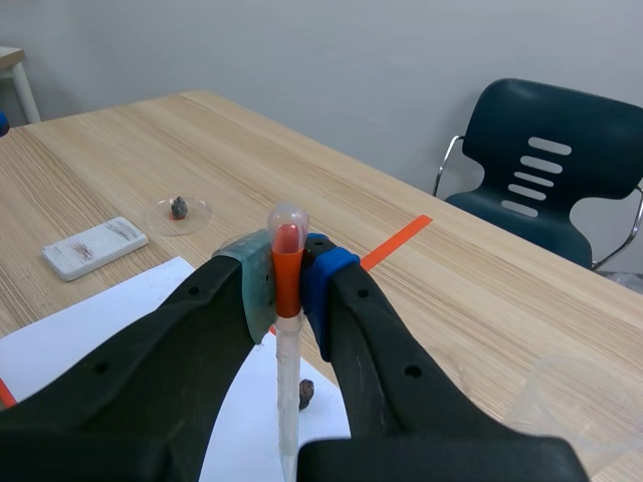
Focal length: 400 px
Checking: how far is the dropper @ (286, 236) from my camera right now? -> 9.6 centimeters
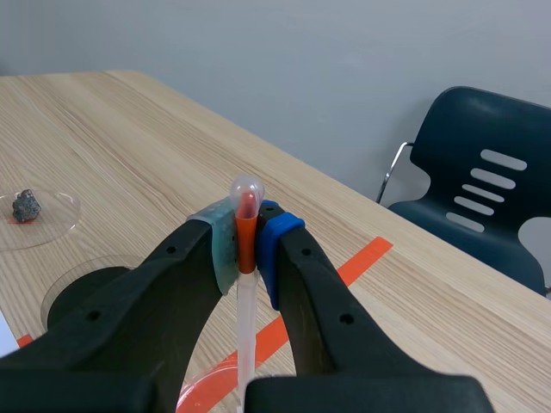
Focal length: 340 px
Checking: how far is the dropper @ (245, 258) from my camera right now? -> 11.6 centimeters
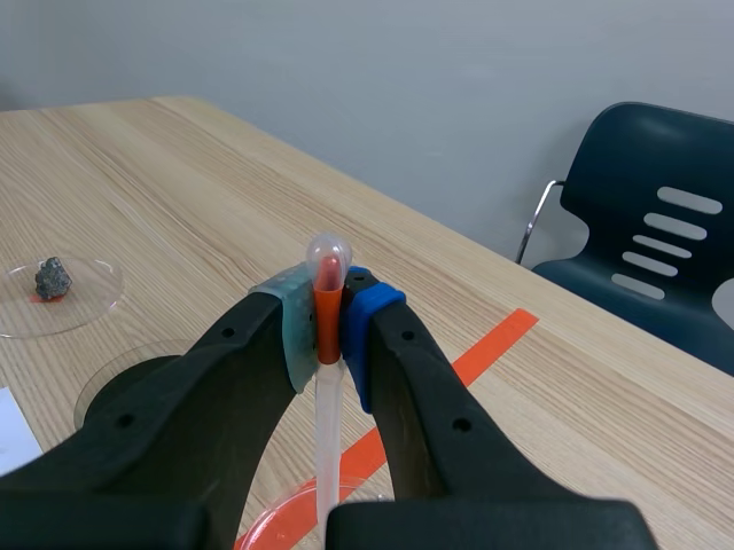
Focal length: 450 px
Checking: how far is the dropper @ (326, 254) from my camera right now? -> 9.3 centimeters
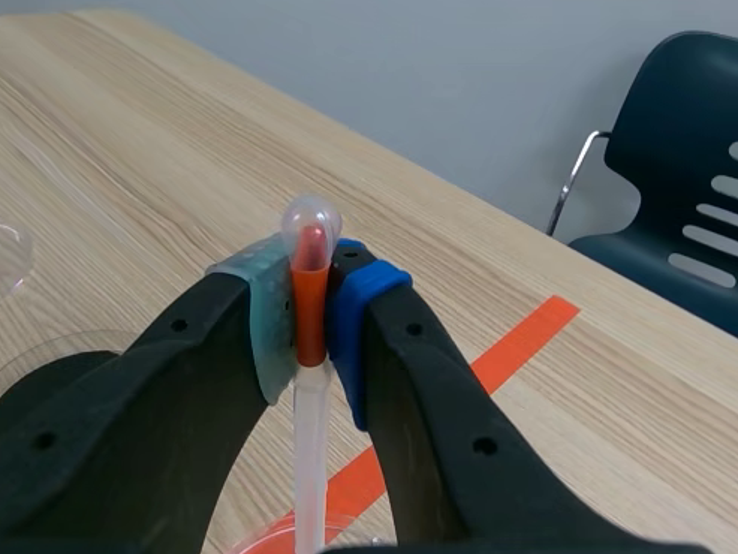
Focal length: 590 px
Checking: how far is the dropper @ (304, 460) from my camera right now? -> 13.2 centimeters
